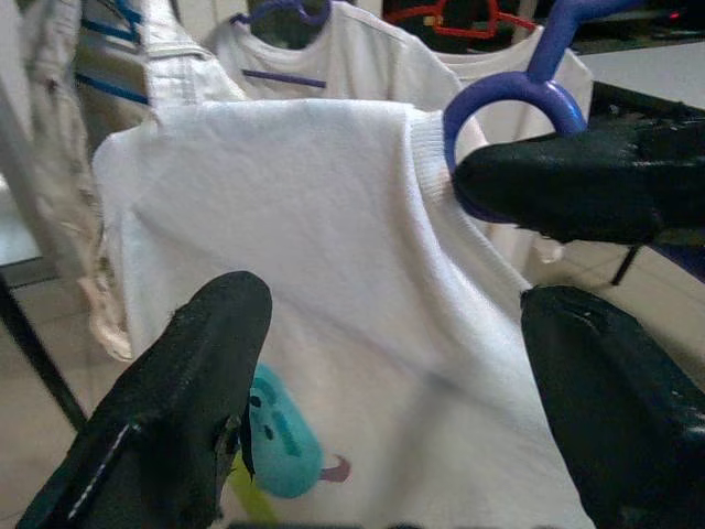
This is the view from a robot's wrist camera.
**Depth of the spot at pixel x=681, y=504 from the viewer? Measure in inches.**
2.4 in

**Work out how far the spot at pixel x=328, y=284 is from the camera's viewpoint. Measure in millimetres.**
208 mm

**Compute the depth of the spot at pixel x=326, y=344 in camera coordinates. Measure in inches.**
8.8 in

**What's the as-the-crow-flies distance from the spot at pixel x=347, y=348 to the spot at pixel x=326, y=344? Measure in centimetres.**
1.3 cm

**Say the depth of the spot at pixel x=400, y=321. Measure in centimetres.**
18.7 cm

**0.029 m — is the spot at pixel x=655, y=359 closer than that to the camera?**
no

